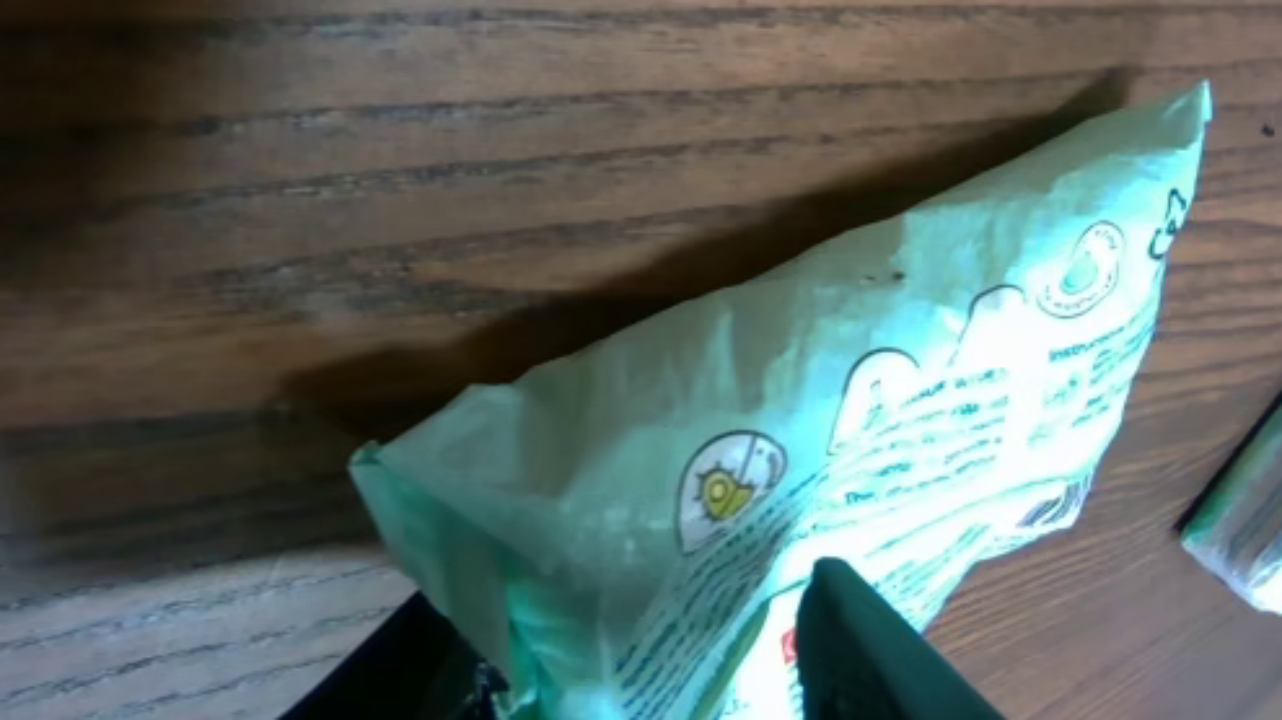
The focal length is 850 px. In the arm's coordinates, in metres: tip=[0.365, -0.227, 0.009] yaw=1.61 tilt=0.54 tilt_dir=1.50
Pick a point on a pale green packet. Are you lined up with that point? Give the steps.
Pale green packet: pixel (855, 410)
Where the gripper would land: (646, 594)
Offset right in the image ≈ 0.022 m
Offset up in the image ≈ 0.022 m
Image right, in the arm's axes = (cos(yaw), sin(yaw)) = (cos(1.61), sin(1.61)) = (-0.039, 0.999)
Image up, in the arm's axes = (-sin(yaw), cos(yaw)) = (-0.999, -0.039)
Move = offset right × image right + offset up × image up = 0.022 × (-0.039, 0.999) + 0.022 × (-0.999, -0.039) = (-0.023, 0.021) m
Goal = tip + move = (0.365, -0.227) + (-0.023, 0.021) = (0.342, -0.206) m
Distance to move = √((-0.023)² + 0.021²) = 0.031 m
Lined up (within 0.02 m)? 0.031 ≥ 0.02, so no
